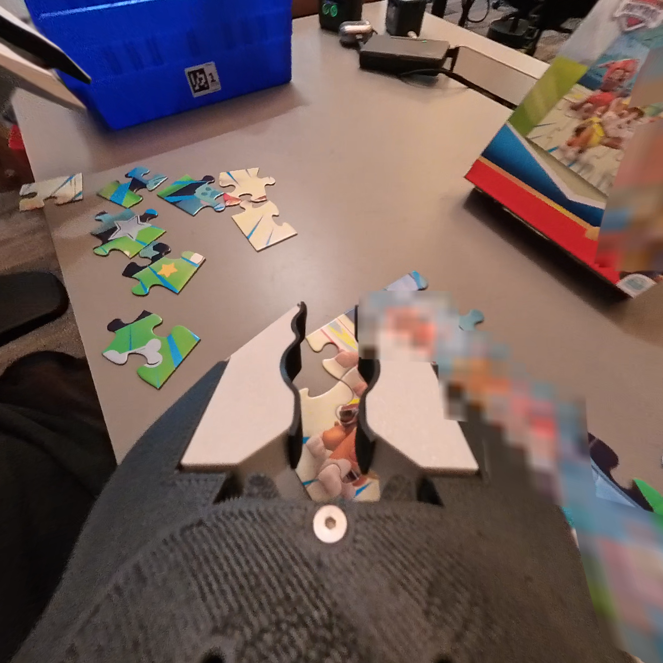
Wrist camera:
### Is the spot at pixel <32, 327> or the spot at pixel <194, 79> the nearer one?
The spot at pixel <32, 327>

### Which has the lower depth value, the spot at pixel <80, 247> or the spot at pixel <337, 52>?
The spot at pixel <80, 247>

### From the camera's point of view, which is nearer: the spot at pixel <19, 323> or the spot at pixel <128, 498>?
The spot at pixel <128, 498>

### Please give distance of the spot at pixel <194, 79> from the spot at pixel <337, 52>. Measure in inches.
10.8in

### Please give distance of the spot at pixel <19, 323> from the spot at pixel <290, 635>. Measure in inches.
14.9in

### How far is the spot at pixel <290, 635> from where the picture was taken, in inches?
1.5in

